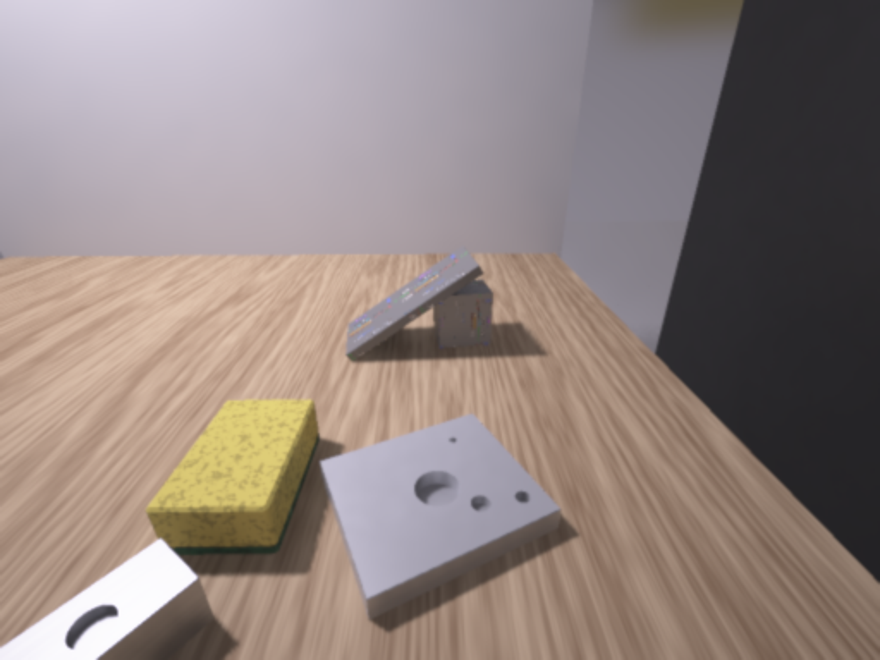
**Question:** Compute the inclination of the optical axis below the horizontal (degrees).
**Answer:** 26

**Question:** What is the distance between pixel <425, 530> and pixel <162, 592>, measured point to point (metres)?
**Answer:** 0.131

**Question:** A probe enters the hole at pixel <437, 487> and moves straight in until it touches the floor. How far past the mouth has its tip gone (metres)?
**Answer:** 0.012

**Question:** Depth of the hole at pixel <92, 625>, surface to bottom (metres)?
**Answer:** 0.006

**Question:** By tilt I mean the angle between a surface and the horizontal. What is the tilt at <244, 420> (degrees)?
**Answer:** 0

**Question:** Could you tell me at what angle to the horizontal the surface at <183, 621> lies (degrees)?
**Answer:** 90

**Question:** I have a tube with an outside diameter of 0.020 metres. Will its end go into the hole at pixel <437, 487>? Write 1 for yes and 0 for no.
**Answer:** 1

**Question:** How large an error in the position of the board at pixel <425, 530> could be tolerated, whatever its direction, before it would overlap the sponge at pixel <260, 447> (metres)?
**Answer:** 0.012

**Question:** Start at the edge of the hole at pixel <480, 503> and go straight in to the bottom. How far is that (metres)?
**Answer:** 0.007

